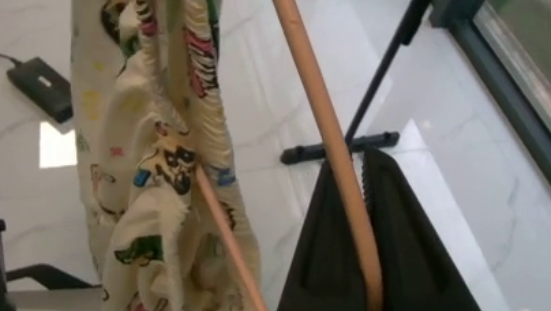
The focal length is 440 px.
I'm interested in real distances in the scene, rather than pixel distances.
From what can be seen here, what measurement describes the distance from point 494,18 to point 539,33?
0.232 meters

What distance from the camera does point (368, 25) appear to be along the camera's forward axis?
1749 millimetres

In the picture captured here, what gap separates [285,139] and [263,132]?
0.228 ft

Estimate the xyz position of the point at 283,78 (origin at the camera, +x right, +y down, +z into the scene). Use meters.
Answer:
(0.031, -0.259, 1.500)

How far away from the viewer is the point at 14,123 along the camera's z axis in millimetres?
1220

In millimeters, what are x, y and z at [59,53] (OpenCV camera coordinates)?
(-625, -296, 1356)

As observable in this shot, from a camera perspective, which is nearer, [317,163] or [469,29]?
[317,163]

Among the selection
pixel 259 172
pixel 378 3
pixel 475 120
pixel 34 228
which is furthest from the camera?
pixel 378 3

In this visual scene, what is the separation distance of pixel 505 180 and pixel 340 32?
2.671 feet

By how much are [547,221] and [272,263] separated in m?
0.920

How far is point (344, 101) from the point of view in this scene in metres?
1.494

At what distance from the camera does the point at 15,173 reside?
114.4cm

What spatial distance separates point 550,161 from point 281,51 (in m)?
1.012

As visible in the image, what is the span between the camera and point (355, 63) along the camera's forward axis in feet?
5.270

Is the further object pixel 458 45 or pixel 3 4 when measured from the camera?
pixel 458 45

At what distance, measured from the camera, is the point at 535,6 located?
1502 mm

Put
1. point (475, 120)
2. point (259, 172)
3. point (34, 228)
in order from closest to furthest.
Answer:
point (34, 228) < point (259, 172) < point (475, 120)

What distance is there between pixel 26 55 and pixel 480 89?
1.539m

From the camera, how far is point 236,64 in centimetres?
149.3

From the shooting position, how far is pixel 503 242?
1278 millimetres

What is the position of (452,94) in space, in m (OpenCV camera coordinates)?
(0.668, -0.229, 1.609)

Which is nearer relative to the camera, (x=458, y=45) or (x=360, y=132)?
(x=360, y=132)

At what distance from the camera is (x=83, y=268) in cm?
104.8
